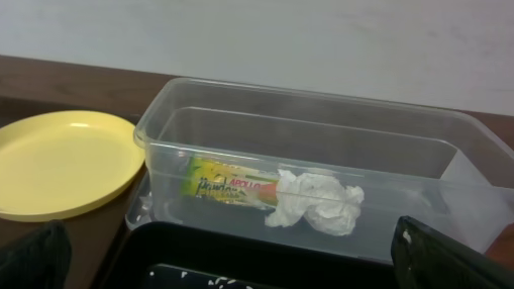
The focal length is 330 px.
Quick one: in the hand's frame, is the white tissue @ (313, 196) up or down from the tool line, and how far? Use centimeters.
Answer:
The up/down offset of the white tissue @ (313, 196) from the tool axis, in the gripper frame, is 8.6 centimeters down.
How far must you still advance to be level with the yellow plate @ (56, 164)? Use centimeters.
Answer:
The approach depth from the fingertips to the yellow plate @ (56, 164) is about 24.2 centimeters.
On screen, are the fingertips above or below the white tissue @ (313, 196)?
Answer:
In the picture, the fingertips are below the white tissue @ (313, 196).
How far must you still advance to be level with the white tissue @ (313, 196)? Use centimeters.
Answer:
The approach depth from the fingertips to the white tissue @ (313, 196) is about 14.2 centimeters.
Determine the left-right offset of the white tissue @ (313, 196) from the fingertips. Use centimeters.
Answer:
Compared with the fingertips, the white tissue @ (313, 196) sits off to the side by 7.0 centimeters right.
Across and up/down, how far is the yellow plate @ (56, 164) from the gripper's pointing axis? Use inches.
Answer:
Aligning the claw with the yellow plate @ (56, 164) in the gripper's frame takes 7.5 inches left and 4.6 inches down.
